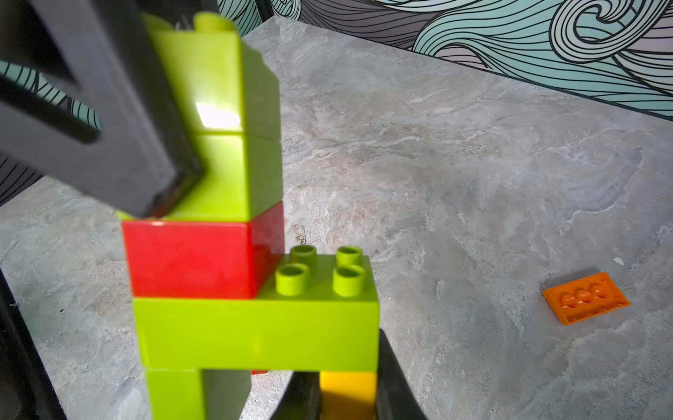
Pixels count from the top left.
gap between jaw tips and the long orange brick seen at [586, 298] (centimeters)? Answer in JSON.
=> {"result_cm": 28.5}
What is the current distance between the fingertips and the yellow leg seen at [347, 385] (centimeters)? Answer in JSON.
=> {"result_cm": 2.8}
